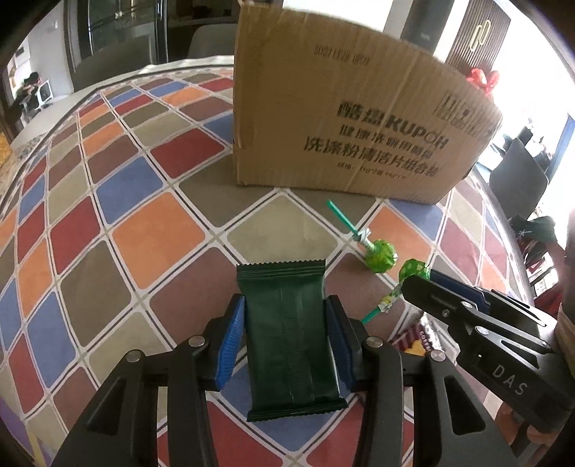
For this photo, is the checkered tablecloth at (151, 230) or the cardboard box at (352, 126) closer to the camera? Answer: the cardboard box
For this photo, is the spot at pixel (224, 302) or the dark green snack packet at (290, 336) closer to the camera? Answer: the dark green snack packet at (290, 336)
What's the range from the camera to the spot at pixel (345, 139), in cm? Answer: approx. 14.3 cm
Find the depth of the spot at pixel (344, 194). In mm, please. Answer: approx. 202 mm
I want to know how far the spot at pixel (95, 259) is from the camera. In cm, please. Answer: approx. 13.5 cm
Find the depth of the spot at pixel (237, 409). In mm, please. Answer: approx. 106 mm
